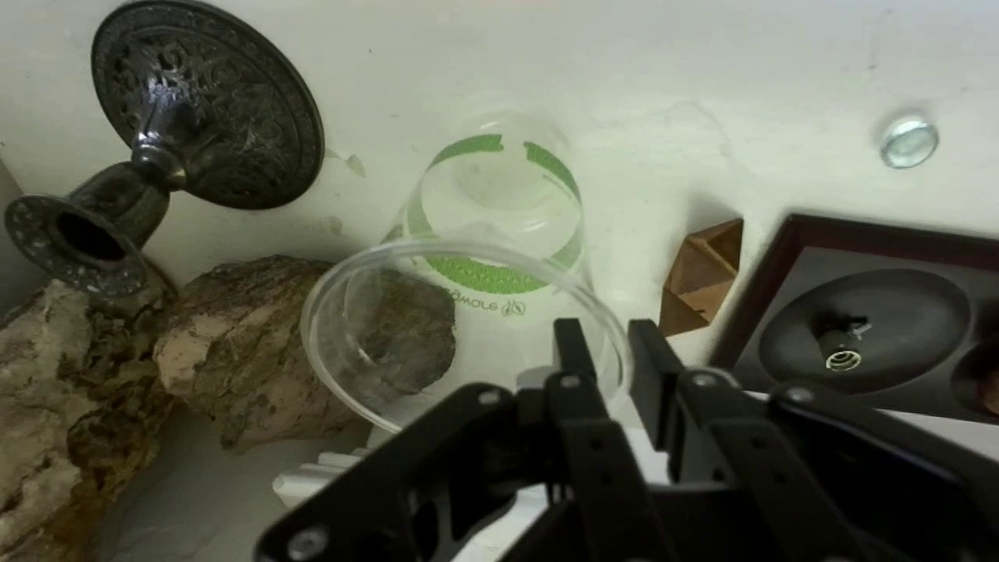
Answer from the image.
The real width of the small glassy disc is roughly 1.8 centimeters.
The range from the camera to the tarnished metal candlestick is 20.5 centimeters.
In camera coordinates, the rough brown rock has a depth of 25.1 centimeters.
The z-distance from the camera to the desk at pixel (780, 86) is 20.3 centimeters.
